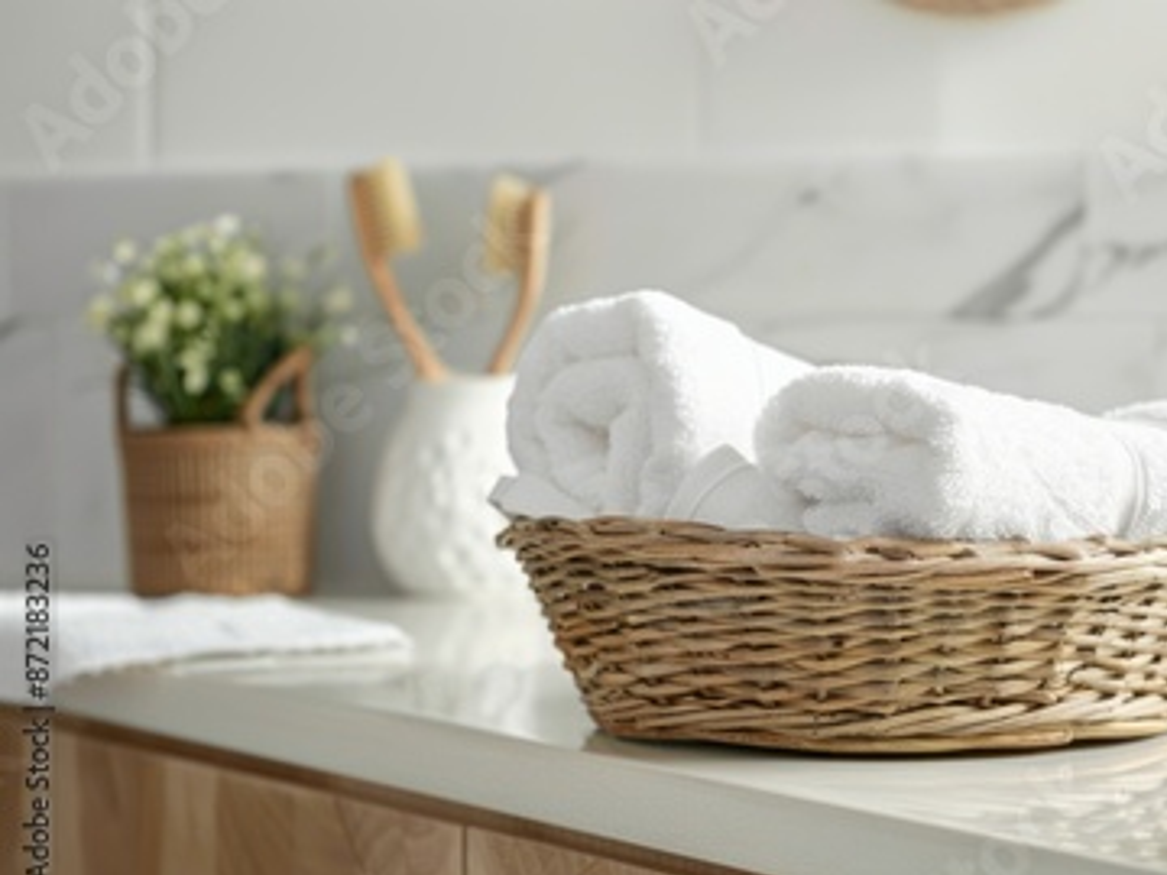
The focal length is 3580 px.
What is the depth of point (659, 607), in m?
1.401
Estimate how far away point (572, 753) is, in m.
1.428
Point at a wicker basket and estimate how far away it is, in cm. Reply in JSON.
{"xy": [889, 630], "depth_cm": 137.5}
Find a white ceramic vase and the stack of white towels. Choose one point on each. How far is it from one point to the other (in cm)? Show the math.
White ceramic vase: at (445, 490), depth ≈ 207.6 cm
Stack of white towels: at (860, 442), depth ≈ 137.9 cm
Difference across the image ≈ 23.2 cm
Depth difference = 207.6 − 137.9 = 69.7 cm
Total distance = √(difference across the image² + depth difference²) = √(23.2² + 69.7²) = 73.5 cm
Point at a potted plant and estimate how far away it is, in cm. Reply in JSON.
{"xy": [218, 406], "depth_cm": 215.8}
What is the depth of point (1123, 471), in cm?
140.8
